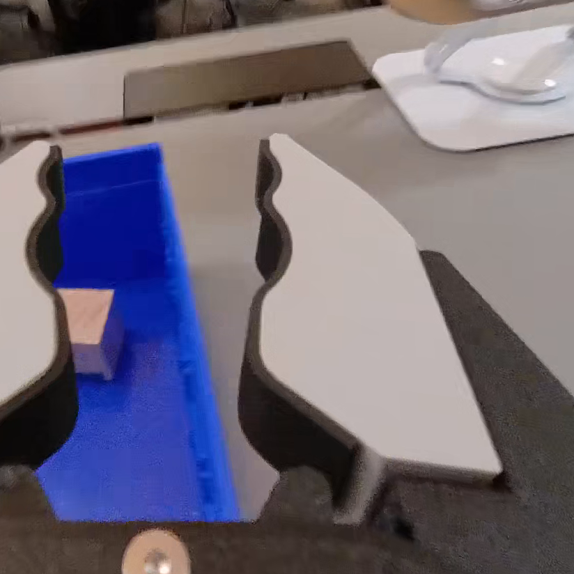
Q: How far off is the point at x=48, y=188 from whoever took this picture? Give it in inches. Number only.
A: 4
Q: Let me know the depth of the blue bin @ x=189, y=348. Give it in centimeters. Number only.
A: 26
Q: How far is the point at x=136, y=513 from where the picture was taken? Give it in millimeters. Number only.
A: 299
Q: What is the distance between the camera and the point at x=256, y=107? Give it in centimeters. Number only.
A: 54
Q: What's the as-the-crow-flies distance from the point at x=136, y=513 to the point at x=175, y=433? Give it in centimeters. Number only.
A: 4
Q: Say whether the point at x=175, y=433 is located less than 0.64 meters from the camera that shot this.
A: yes
